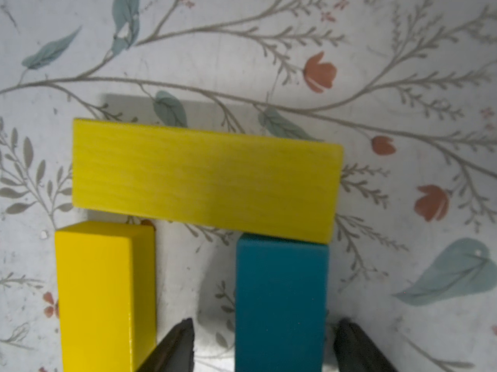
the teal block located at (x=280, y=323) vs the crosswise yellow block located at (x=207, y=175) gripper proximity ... the teal block
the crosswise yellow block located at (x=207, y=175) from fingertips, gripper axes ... left: 21 mm, up: 55 mm and forward: 13 mm
